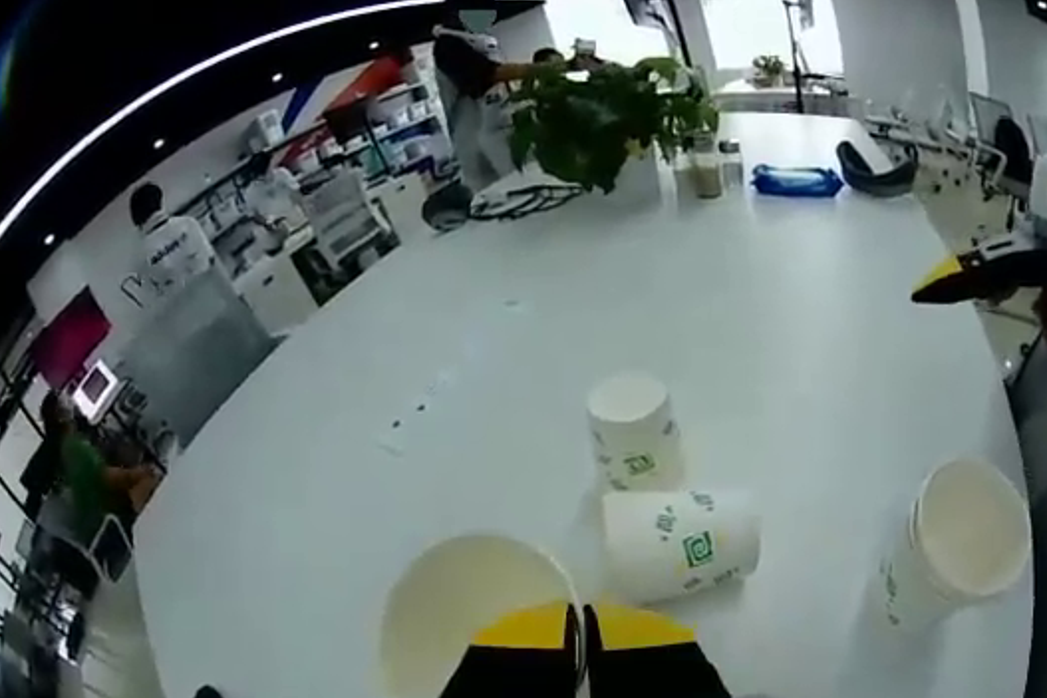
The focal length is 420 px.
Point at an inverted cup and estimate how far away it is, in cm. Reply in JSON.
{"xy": [634, 430], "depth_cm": 24.6}
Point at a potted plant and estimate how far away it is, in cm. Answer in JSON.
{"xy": [606, 104], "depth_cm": 55.4}
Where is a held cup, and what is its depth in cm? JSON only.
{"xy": [471, 615], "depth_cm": 12.3}
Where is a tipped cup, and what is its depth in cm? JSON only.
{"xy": [682, 543], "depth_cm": 20.6}
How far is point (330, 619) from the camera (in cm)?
27.8
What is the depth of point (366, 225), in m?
2.49
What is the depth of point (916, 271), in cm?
39.8
